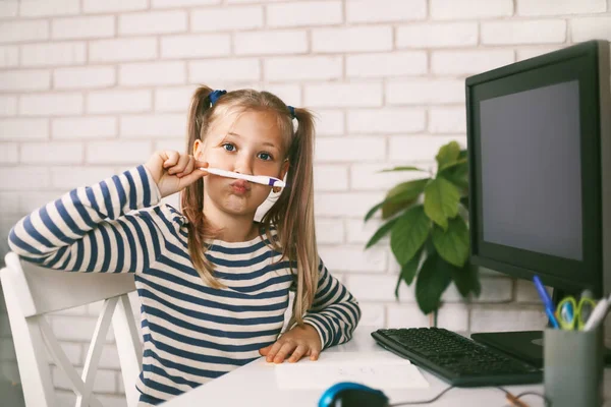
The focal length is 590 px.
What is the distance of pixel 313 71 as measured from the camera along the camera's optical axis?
1.78 m

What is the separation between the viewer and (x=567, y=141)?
94cm

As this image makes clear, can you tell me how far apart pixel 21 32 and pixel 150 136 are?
0.58m

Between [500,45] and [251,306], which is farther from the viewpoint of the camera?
[500,45]

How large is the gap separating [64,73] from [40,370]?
130cm

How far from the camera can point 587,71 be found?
2.87 feet

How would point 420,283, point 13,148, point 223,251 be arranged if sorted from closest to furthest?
point 223,251
point 420,283
point 13,148

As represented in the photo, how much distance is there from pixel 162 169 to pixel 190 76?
809 millimetres

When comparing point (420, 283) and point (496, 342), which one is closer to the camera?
point (496, 342)

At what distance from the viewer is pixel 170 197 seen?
1874 mm

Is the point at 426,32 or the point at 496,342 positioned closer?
the point at 496,342

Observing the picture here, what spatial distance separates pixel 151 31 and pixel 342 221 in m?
0.86

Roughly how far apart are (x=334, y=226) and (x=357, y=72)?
466 millimetres

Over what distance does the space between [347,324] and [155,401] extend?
0.42m

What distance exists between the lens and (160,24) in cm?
187

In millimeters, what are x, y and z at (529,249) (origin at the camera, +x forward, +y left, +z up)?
(1084, -411, -85)

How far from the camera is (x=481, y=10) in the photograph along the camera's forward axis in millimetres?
1702

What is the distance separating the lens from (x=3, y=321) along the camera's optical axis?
188 centimetres

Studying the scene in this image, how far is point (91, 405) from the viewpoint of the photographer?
111cm

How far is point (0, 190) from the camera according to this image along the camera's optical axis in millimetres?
1979

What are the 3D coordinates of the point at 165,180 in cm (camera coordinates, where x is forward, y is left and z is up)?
(113, 27, 4)

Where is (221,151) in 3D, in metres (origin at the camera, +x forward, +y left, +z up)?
(1.23, 0.18, 0.11)

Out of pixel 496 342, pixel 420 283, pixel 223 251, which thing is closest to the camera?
pixel 496 342
